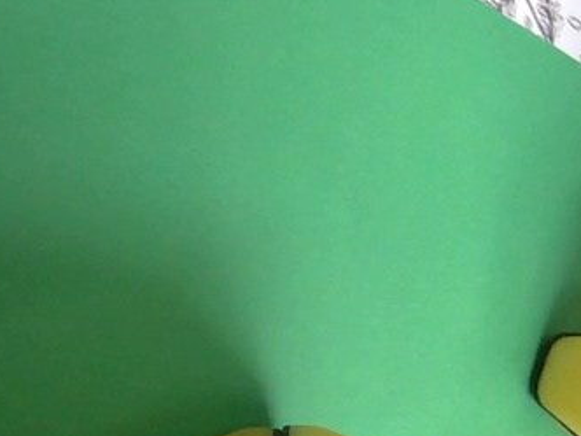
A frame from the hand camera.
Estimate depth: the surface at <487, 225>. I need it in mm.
It's about 128 mm away.
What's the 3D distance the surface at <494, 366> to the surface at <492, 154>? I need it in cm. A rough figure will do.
Around 4 cm.
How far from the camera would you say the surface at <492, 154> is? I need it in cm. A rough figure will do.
Close to 13 cm.
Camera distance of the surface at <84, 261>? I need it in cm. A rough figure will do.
7 cm.
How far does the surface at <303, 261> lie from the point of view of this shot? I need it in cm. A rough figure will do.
Somewhere near 10 cm.
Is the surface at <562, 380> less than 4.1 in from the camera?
No
